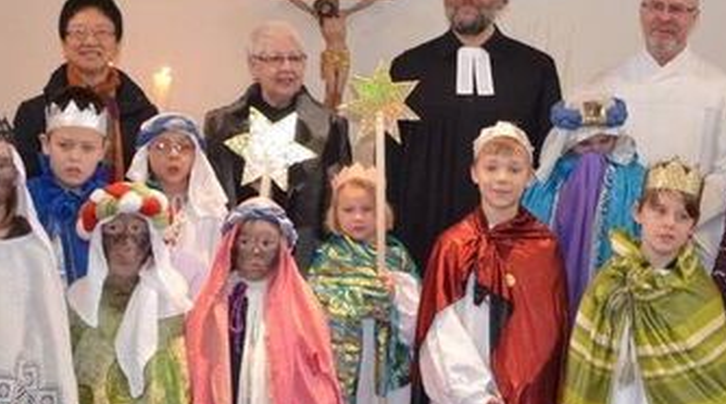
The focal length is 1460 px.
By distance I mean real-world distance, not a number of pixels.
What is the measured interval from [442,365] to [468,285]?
0.29 m

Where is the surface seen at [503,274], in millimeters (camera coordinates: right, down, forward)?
(462, 240, 4822)

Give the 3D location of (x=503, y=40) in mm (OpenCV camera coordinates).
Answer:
(584, -674, 6072)

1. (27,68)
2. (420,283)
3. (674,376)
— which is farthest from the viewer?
(27,68)

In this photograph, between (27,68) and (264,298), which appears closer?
(264,298)

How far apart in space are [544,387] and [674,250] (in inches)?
24.2

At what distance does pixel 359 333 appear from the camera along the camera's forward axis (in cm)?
519

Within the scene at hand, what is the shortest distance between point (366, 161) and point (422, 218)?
2.87ft

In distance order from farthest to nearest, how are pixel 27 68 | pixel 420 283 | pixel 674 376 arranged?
pixel 27 68
pixel 420 283
pixel 674 376

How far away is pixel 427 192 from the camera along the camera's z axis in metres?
6.03

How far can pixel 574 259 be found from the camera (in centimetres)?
527

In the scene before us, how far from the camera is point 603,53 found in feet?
24.6

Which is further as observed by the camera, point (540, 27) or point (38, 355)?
point (540, 27)

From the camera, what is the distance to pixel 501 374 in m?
4.78

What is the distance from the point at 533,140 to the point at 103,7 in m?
1.82

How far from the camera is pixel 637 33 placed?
24.6ft

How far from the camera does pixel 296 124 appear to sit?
18.3ft

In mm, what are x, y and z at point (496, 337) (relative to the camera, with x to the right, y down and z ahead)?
(444, 451, 4857)

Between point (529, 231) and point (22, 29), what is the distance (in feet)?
11.4

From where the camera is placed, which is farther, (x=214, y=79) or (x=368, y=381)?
(x=214, y=79)

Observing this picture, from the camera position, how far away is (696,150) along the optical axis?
5.72 metres

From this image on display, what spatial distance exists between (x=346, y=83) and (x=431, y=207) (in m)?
1.51

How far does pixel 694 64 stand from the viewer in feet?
19.0
